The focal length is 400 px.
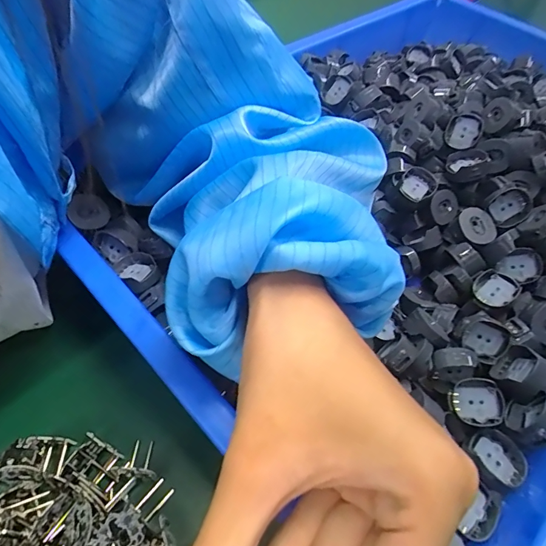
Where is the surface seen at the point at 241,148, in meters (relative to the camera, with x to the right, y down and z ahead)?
(-0.016, -0.064, 0.202)

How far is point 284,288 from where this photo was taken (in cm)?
14.4

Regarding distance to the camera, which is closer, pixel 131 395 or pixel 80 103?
pixel 80 103

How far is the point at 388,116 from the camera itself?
333 millimetres

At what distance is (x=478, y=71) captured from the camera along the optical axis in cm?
40.2

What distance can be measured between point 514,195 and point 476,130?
6.0cm

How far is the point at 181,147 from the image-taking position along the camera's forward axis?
21.9 cm

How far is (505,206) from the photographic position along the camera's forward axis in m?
0.275

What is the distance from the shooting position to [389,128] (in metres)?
0.323

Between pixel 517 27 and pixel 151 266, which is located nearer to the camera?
pixel 151 266

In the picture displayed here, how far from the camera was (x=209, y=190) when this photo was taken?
0.192 meters

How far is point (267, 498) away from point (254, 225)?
82mm

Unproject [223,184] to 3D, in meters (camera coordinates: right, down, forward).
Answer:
(-0.024, -0.042, 0.188)

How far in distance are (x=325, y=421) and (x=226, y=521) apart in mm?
39

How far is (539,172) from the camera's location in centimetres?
27.5

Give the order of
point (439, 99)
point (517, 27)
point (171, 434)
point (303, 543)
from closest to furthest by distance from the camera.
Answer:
1. point (303, 543)
2. point (171, 434)
3. point (439, 99)
4. point (517, 27)

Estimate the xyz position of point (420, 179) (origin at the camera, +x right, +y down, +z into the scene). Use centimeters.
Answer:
(10.8, -6.8, 28.9)

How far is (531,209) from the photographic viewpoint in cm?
27.1

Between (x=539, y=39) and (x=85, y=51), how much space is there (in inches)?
19.47

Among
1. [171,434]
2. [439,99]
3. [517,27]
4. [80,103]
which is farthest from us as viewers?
[517,27]

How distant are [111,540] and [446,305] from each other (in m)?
0.234

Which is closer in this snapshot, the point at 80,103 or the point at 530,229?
the point at 80,103

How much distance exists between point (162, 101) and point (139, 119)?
0.020m
